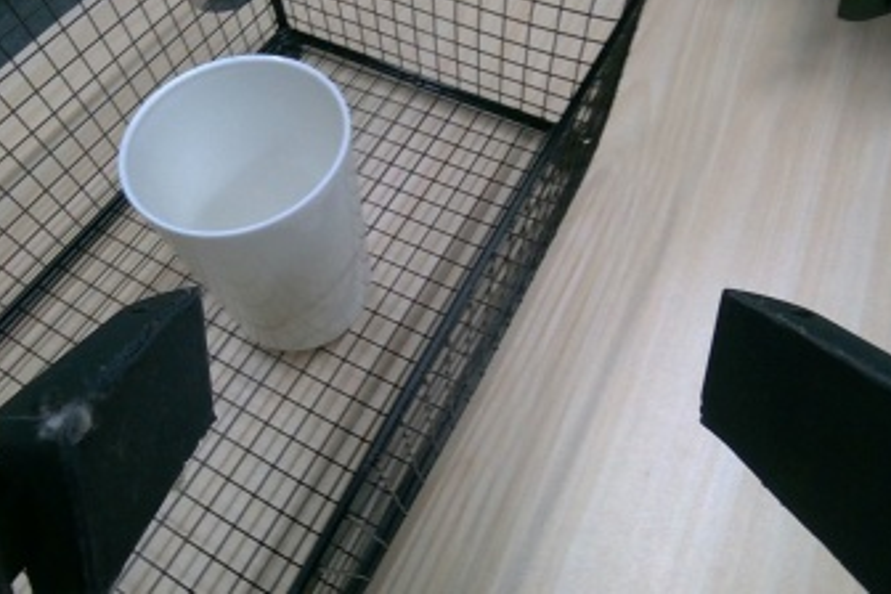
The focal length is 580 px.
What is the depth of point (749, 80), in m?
0.327
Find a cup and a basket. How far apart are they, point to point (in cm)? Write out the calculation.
Cup: at (234, 165), depth: about 23.0 cm
Basket: at (25, 271), depth: about 28.5 cm
Gap across the image: about 12.8 cm
Depth gap = 28.5 - 23.0 = 5.5 cm
Distance = sqrt(gap across the image^2 + depth gap^2) = sqrt(12.8^2 + 5.5^2) = 13.9 cm
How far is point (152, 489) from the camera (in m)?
0.073
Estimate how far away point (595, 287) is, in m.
0.267
